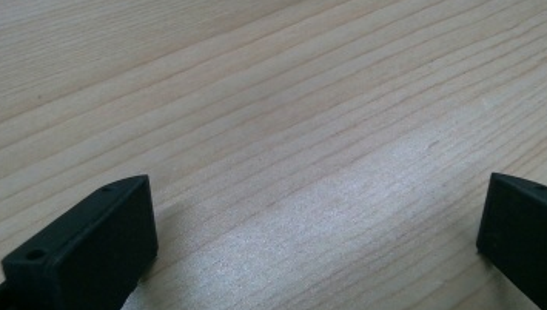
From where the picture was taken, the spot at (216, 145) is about 14.5 centimeters away.
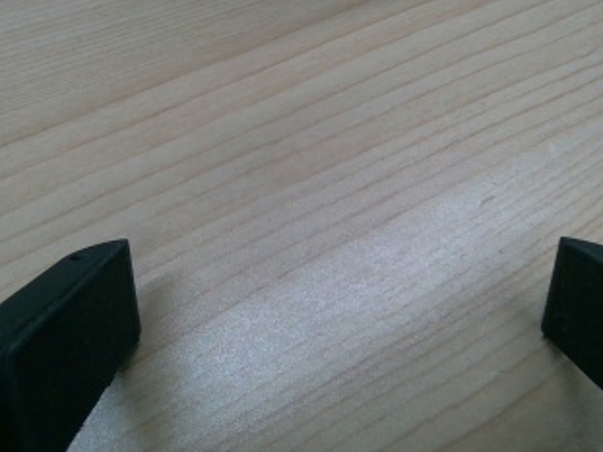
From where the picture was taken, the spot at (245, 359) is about 12.1 centimeters away.
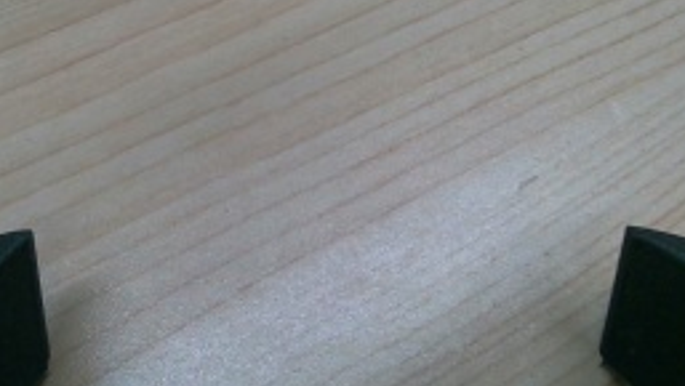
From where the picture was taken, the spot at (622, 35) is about 17.9 centimeters away.
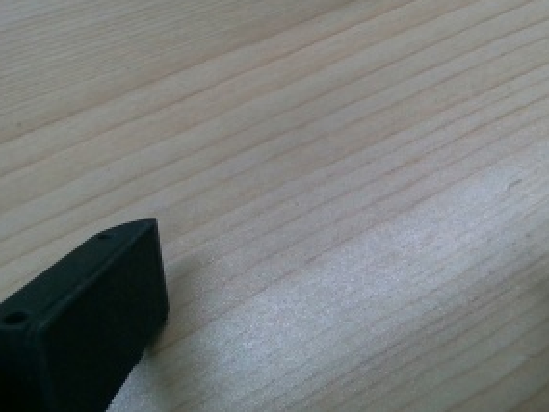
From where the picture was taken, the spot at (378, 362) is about 11.5 centimeters away.
